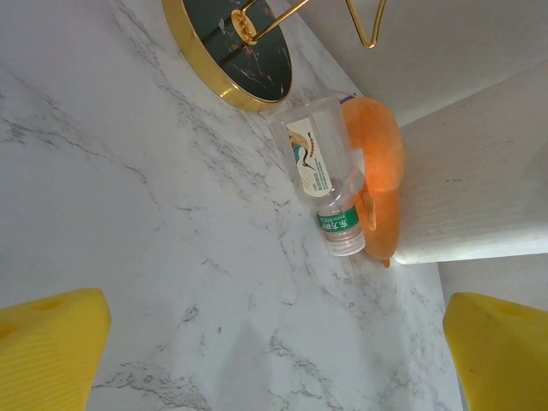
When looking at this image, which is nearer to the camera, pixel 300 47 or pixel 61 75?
pixel 61 75

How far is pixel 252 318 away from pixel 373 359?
214 millimetres

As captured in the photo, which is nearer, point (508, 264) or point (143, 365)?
point (143, 365)

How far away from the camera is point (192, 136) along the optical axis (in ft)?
0.842

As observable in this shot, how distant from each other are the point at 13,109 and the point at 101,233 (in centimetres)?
7.5

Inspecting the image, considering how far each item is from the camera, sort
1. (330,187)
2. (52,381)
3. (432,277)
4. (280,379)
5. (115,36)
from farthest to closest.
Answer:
(432,277), (330,187), (280,379), (115,36), (52,381)

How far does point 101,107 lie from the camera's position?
20.4 centimetres

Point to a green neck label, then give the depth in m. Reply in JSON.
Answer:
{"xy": [339, 220], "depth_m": 0.343}

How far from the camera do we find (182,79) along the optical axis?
26.4 centimetres

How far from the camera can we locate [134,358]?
0.595 ft

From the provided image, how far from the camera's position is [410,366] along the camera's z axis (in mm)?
474

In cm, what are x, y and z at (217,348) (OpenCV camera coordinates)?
(-3.8, 9.8, 22.5)

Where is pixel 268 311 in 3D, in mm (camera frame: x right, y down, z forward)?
(-4, 88, 274)

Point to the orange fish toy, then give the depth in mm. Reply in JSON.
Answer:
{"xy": [384, 158], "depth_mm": 364}

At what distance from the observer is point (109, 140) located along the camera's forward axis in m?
0.203

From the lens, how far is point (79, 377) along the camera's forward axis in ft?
0.269

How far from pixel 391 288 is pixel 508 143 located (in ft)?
0.793

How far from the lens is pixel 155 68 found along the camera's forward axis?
0.245 metres

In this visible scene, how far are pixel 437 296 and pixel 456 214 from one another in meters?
0.314
